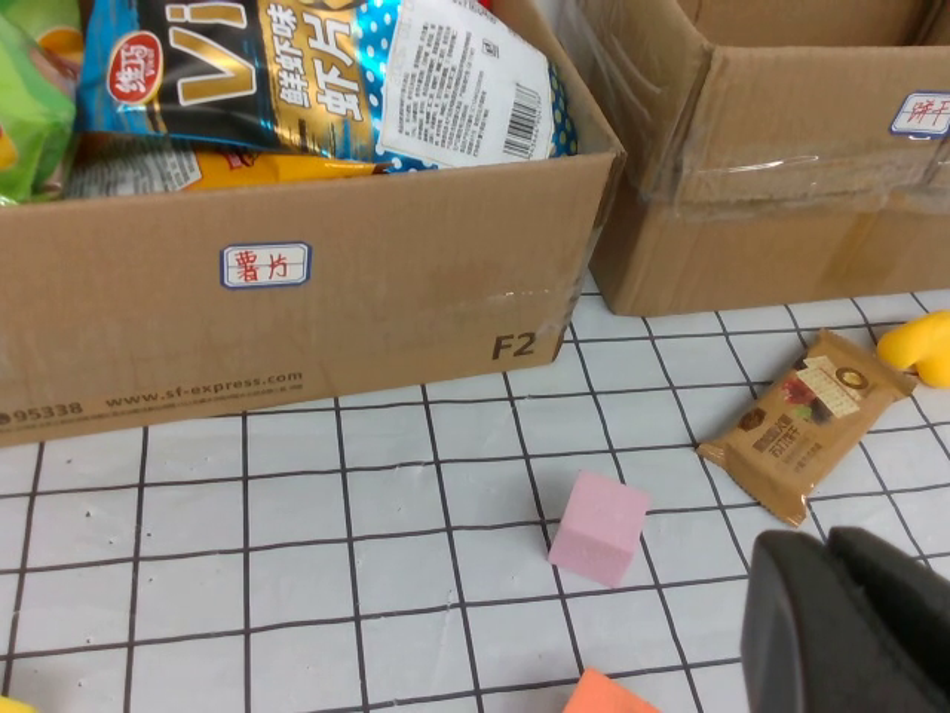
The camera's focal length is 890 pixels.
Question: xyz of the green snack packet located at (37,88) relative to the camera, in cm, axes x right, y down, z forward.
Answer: (-15.1, -9.8, 31.7)

